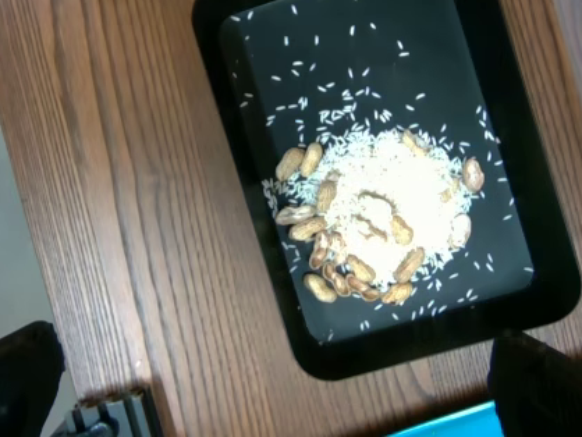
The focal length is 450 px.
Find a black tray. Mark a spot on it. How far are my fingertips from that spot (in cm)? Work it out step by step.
Where the fingertips would meet: at (272, 347), depth: about 9.5 cm
Black tray: at (341, 348), depth: about 32.6 cm
Ahead = object depth - fingertip depth = 32.6 - 9.5 = 23.1 cm
Right of the fingertips: about 4.8 cm
Down from the fingertips: about 8.3 cm
Distance = sqrt(ahead^2 + right^2 + down^2) = sqrt(23.1^2 + 4.8^2 + 8.3^2) = 25.0 cm
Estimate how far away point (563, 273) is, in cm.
29.2
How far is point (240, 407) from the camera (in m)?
0.34
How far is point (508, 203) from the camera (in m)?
0.32
